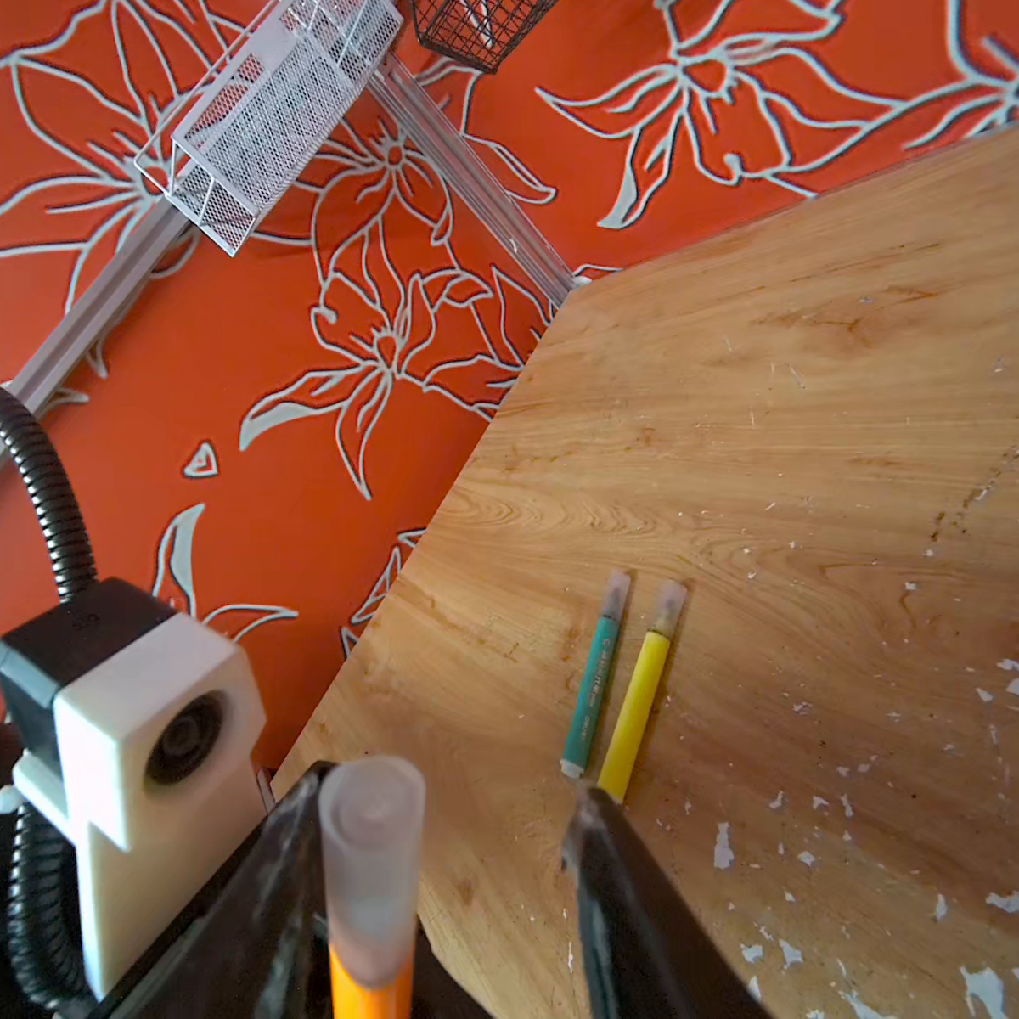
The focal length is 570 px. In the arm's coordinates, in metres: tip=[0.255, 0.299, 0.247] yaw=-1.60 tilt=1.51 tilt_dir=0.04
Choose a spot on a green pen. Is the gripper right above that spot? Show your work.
Green pen: pixel (594, 698)
Spot straight below the gripper: (441, 819)
Offset right in the picture ≈ -0.082 m (measured parallel to the ground, though from here the point appears right of the landing spot)
Offset up in the picture ≈ 0.194 m
Picture right, in the arm's axes = (cos(yaw), sin(yaw)) = (cos(-1.60), sin(-1.60)) = (-0.029, -1.000)
Picture up, in the arm's axes = (-sin(yaw), cos(yaw)) = (1.000, -0.029)
Move = offset right × picture right + offset up × picture up = -0.082 × (-0.029, -1.000) + 0.194 × (1.000, -0.029) = (0.196, 0.076) m
New position = tip + move = (0.255, 0.299) + (0.196, 0.076) = (0.451, 0.375) m
Distance to move = √(0.196² + 0.076²) = 0.210 m
Lined up (within 0.02 m)? 0.210 ≥ 0.02, so no
